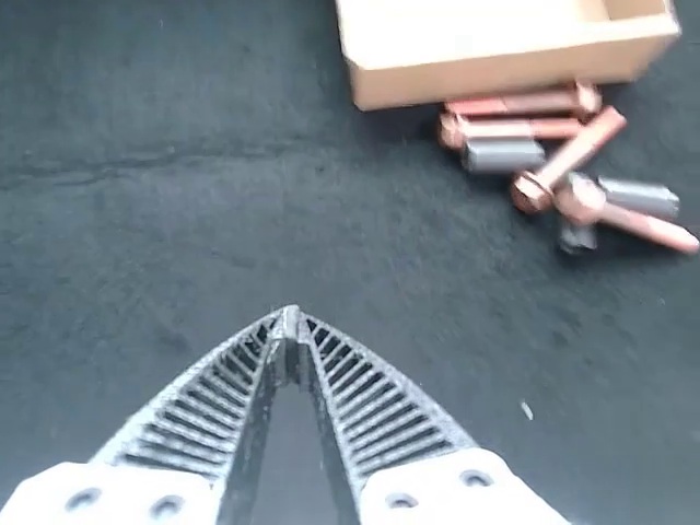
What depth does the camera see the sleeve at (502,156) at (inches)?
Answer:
9.1 inches.
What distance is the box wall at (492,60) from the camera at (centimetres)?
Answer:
21.2 centimetres.
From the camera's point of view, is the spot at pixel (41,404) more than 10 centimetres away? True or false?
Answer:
True.
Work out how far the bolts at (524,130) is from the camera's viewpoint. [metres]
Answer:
0.238 metres.
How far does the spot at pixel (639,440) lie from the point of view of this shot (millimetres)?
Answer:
224 millimetres.
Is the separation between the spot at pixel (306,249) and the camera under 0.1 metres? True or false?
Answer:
False.
